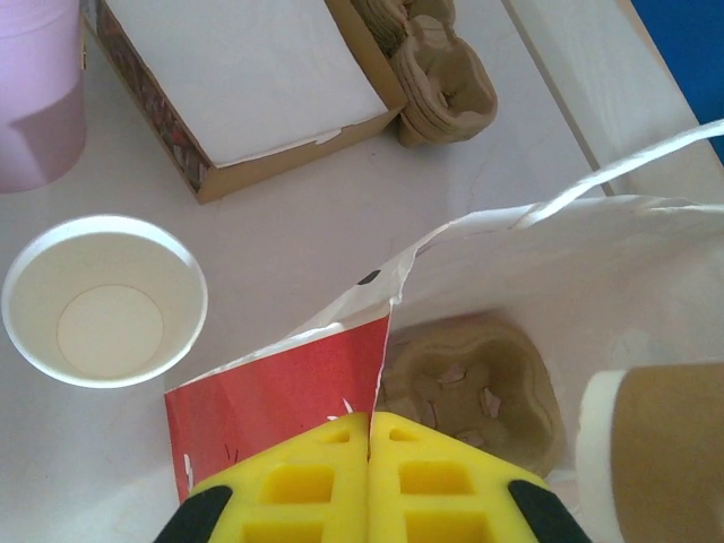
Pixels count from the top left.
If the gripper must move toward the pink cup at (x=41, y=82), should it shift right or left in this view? left
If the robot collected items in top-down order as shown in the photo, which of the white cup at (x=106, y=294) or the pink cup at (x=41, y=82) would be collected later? the white cup
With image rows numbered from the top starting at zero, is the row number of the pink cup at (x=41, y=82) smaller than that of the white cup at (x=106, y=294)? yes
